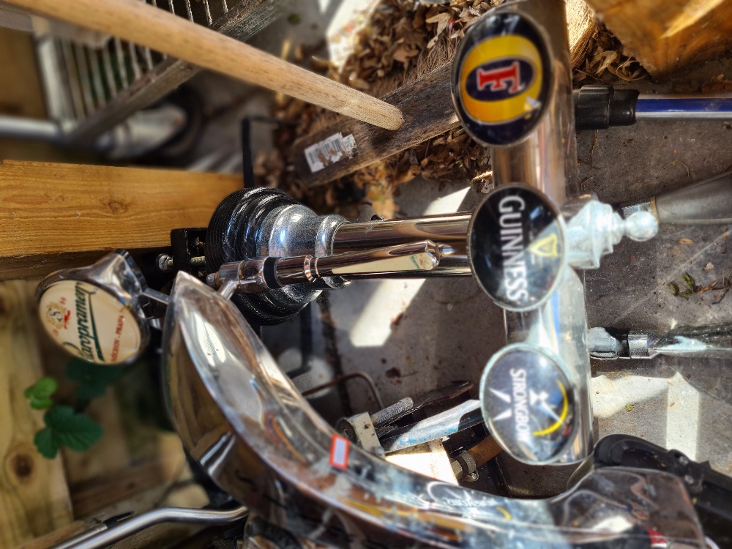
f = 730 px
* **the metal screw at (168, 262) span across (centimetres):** 1.1
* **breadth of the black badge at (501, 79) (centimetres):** 7.5
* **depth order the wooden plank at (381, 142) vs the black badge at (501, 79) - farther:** wooden plank
